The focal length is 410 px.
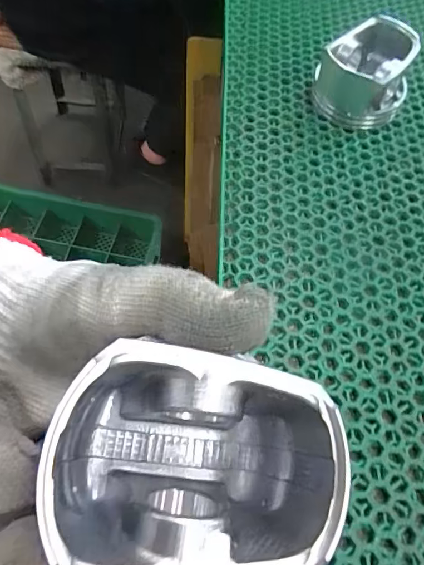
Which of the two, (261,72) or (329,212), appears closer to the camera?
(329,212)

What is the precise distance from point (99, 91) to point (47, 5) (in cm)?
53.3

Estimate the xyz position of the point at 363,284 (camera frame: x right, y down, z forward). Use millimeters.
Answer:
(101, 2, 274)

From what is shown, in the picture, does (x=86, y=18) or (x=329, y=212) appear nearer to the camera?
(x=329, y=212)

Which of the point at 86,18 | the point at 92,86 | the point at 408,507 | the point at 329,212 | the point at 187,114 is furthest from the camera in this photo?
the point at 92,86

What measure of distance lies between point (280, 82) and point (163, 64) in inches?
19.76

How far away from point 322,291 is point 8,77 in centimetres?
90.9

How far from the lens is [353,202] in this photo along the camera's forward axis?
31.1cm

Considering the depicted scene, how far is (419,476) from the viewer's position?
0.21m

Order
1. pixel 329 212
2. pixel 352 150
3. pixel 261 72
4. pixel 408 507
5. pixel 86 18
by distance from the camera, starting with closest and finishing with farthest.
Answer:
pixel 408 507 → pixel 329 212 → pixel 352 150 → pixel 261 72 → pixel 86 18

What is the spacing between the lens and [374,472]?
0.21 meters

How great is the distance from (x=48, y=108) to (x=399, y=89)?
3.971ft

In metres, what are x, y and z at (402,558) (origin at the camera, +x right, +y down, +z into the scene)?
(0.094, 0.136, 0.192)

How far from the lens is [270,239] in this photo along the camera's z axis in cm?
29.0

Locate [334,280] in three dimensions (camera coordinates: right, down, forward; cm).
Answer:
(8.2, -0.1, 27.5)

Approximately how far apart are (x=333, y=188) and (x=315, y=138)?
2.12 inches

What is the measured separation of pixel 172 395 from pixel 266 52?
1.262ft

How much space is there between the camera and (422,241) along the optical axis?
294 millimetres

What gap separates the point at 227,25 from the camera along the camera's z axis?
42.1 centimetres

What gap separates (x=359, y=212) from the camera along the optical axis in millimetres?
305

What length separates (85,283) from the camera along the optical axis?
5.23 inches

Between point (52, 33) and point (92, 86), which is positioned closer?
point (52, 33)

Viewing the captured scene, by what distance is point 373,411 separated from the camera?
9.07 inches
